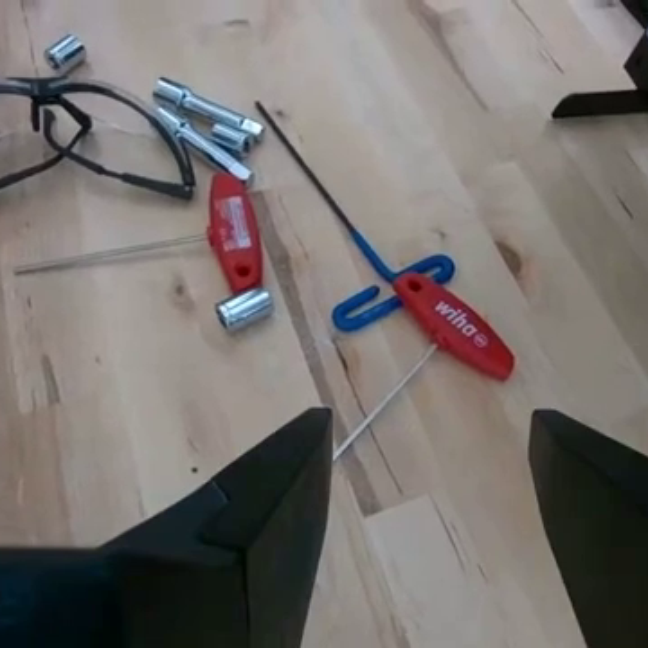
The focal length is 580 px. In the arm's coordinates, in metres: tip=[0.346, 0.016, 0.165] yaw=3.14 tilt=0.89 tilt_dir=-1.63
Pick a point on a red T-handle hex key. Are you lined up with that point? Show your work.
Red T-handle hex key: at (452, 328)
Going straight down, the gripper lands at: (375, 561)
Error right in the picture ~ 0.039 m
Error up in the picture ~ 0.111 m
Picture right, in the arm's axes = (cos(yaw), sin(yaw)) = (cos(3.14), sin(3.14)) = (-1.000, 0.002)
Picture up, in the arm's axes = (-sin(yaw), cos(yaw)) = (-0.002, -1.000)
Move = error right * picture right + error up * picture up = 0.039 * (-1.000, 0.002) + 0.111 * (-0.002, -1.000) = (-0.039, -0.111) m
New position = tip + move = (0.346, 0.016) + (-0.039, -0.111) = (0.307, -0.095) m
Length of the move = sqrt((-0.039)**2 + (-0.111)**2) = 0.118 m
Lined up (within 0.02 m)? 0.118 >= 0.02, so no
